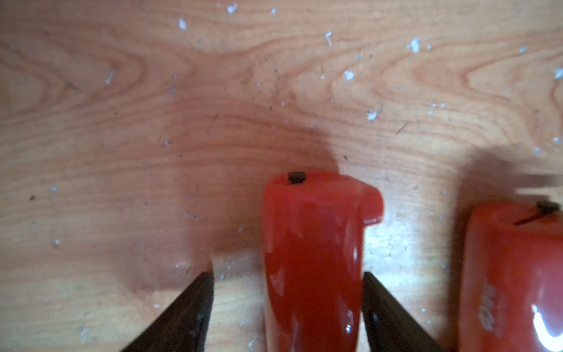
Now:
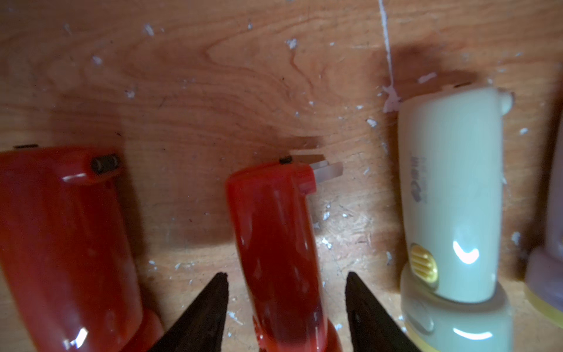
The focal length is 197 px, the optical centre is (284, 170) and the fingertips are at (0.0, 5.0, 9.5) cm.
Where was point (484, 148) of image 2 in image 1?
out of view
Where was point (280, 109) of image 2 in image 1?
[521, 144]
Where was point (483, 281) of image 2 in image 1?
out of view
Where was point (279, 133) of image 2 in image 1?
[511, 170]
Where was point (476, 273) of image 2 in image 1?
out of view
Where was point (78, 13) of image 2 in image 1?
[345, 22]
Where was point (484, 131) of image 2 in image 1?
out of view
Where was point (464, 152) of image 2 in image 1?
out of view
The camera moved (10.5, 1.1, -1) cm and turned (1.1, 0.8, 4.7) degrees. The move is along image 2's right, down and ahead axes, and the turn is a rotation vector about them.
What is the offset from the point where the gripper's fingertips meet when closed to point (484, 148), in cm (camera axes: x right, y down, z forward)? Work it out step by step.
Match in image 1: out of view, so can't triangulate
Estimated depth ≈ 8.2 cm
Right of the camera = (x - centre x) × depth / focal length = (484 - 284) × 8.2 / 197 = 8.3 cm
Down from the camera = (y - centre y) × depth / focal length = (148 - 170) × 8.2 / 197 = -0.9 cm
From the fingertips = (right, down, depth) - fingertips = (8.3, -0.9, 8.2) - (0.0, 5.0, 9.5) = (8.3, -5.9, -1.3) cm
Between the fingers? no
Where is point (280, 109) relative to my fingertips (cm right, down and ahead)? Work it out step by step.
Match in image 1: (521, 144)
Lens distortion: small
Without the rotation = (521, 144) rotated by (-1.1, -0.8, -4.7) degrees = (511, 129)
Parallax in x = 511 - 280 = 231 px
Pixels from centre = 511 - 284 = 227 px
Depth = (focal length × move right - pixels from centre × move ahead) / parallax = (197 × 10.5 - 227 × (-1)) / 231 = (2068.5 - (-227)) / 231 = 2295.5 / 231 = 9.9 cm
Right of the camera ≈ -0.2 cm
Down from the camera ≈ -2.9 cm
From the fingertips = (right, down, depth) - fingertips = (-0.2, -2.9, 9.9) - (0.0, 5.0, 9.5) = (-0.2, -7.9, 0.4) cm
Between the fingers? no
